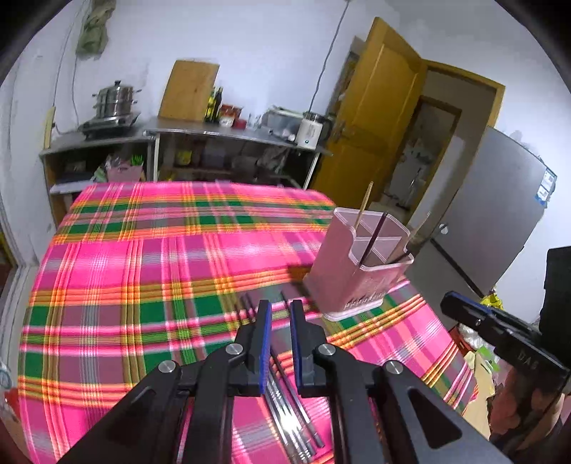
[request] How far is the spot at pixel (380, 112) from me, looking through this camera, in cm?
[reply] ~139.8 centimeters
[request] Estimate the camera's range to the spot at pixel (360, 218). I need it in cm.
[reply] ~32.9 centimeters
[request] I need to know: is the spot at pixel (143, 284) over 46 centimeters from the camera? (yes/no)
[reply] No
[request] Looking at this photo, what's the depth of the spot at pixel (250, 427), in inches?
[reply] ~6.9 inches
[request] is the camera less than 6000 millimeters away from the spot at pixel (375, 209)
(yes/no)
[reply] Yes
